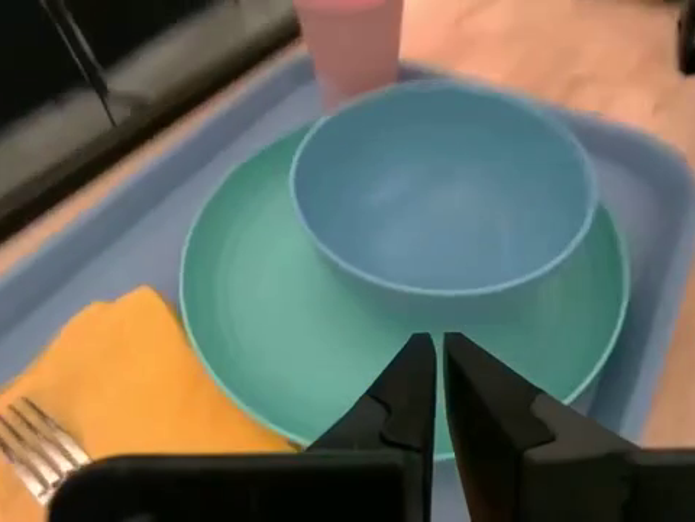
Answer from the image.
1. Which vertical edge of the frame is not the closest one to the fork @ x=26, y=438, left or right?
right
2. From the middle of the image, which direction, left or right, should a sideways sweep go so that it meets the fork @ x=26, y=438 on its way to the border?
left
